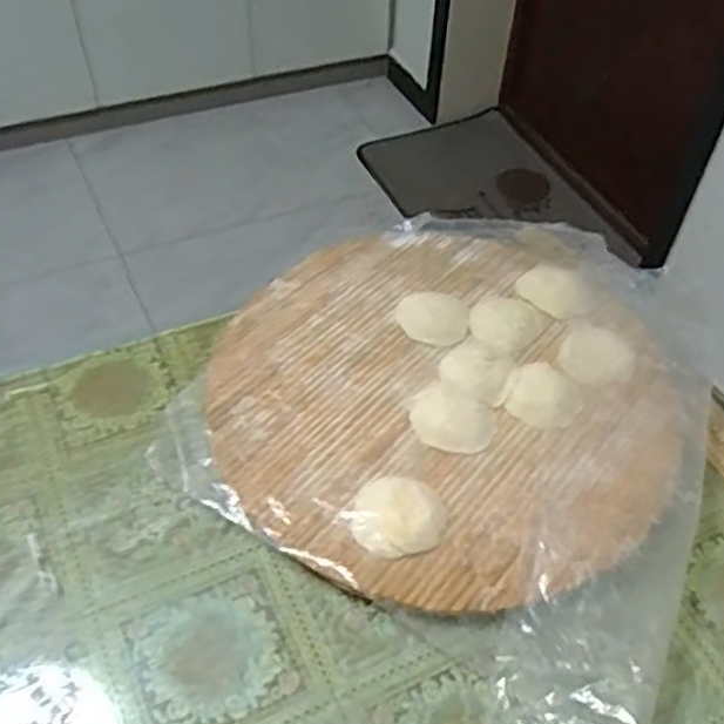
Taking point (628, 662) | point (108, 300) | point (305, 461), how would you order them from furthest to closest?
point (108, 300) > point (305, 461) > point (628, 662)

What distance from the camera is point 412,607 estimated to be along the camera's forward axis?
1.809ft

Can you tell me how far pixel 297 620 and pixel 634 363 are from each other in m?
0.371

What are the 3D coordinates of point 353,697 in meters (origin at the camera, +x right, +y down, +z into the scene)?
(-0.005, 0.226, 0.526)

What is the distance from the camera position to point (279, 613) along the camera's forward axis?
1.847 feet

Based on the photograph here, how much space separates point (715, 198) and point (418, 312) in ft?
3.126

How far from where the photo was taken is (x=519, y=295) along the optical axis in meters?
0.762

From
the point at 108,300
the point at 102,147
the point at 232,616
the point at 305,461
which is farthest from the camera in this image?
the point at 102,147

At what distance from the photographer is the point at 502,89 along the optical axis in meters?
2.491

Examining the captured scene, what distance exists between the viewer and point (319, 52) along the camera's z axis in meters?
2.433

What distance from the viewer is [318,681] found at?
0.533 m

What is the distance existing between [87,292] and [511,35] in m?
1.425

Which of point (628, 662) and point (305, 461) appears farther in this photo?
point (305, 461)

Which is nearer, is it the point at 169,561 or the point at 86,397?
the point at 169,561

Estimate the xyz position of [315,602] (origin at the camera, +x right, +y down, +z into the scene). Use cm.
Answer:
(-3.3, 17.4, 56.9)

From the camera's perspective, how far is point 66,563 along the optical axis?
580mm

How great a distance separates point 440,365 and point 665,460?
0.205 metres

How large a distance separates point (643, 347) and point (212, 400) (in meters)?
0.394

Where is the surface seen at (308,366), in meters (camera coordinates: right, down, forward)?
(-0.046, 0.004, 0.689)

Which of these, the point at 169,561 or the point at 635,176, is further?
the point at 635,176

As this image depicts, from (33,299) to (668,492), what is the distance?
139.0 centimetres

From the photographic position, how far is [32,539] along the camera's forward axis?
23.39 inches

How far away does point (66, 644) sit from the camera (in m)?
0.543
